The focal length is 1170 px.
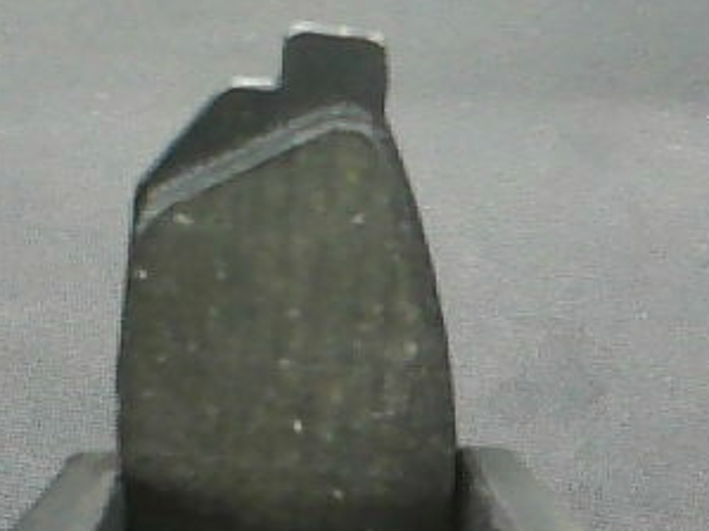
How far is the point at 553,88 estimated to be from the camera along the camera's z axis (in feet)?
2.14

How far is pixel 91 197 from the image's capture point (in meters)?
0.58

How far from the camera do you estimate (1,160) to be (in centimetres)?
61.2

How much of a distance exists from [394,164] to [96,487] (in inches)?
1.74

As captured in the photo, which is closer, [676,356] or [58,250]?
[676,356]

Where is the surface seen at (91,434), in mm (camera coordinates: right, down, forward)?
(-103, 67, 456)

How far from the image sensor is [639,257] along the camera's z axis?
53.4cm

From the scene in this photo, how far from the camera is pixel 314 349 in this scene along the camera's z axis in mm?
119

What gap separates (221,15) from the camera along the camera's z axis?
2.407 feet

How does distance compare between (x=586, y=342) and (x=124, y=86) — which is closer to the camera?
(x=586, y=342)

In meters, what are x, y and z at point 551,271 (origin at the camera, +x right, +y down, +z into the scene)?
(0.087, 0.003, 0.527)

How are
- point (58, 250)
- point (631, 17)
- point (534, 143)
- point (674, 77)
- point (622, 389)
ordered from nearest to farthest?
point (622, 389) → point (58, 250) → point (534, 143) → point (674, 77) → point (631, 17)

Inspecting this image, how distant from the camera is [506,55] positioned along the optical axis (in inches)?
26.81

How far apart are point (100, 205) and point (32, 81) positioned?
0.14 metres

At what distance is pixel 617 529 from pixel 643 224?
18.0cm

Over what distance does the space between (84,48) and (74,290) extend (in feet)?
0.77

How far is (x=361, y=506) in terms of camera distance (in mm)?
119

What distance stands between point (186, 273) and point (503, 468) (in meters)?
0.04

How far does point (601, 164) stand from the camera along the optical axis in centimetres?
59.0

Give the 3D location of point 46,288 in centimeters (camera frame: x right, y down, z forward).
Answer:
(-14.1, 1.0, 52.8)

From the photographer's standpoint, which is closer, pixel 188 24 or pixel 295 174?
pixel 295 174

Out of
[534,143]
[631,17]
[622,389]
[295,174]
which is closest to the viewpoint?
[295,174]

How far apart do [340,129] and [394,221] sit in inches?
0.44
